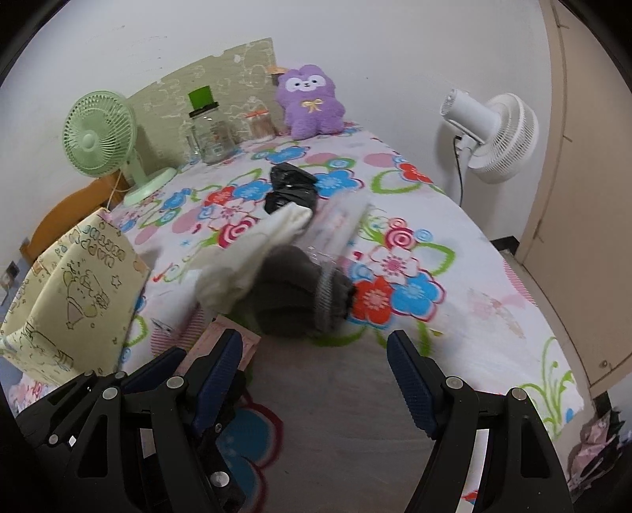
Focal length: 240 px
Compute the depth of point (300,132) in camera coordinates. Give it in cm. Point (300,132) sits about 46 centimetres away.
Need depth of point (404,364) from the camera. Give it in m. Around 0.08 metres.
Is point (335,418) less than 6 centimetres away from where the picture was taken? no
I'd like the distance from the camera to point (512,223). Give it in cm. Somewhere near 92 centimetres.
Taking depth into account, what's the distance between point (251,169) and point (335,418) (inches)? My estimate is 16 inches.
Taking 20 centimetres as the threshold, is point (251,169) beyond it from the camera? yes
